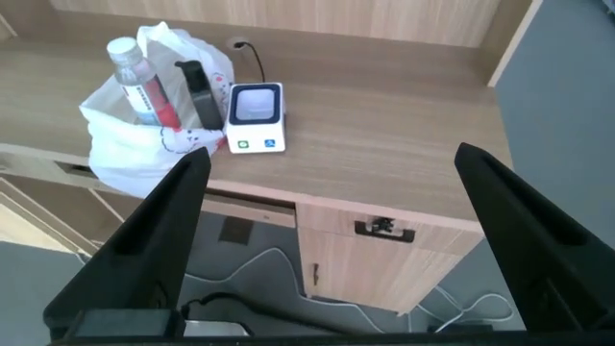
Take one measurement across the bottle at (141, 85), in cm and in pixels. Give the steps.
Actual span ≈ 5.2 cm
Edge pixels: (125, 94), (158, 78)
Span in pixels = √((158 − 125)² + (94 − 78)²) = 37 px
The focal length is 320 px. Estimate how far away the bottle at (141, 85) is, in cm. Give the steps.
Distance from the camera = focal length × actual span / span in pixels = 320 × 5.2 / 37 = 45.0 cm
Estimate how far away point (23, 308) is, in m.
1.076
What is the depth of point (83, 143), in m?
0.565
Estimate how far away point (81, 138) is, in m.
0.573
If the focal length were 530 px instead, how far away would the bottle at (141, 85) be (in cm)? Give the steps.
Distance from the camera = focal length × actual span / span in pixels = 530 × 5.2 / 37 = 74.5 cm
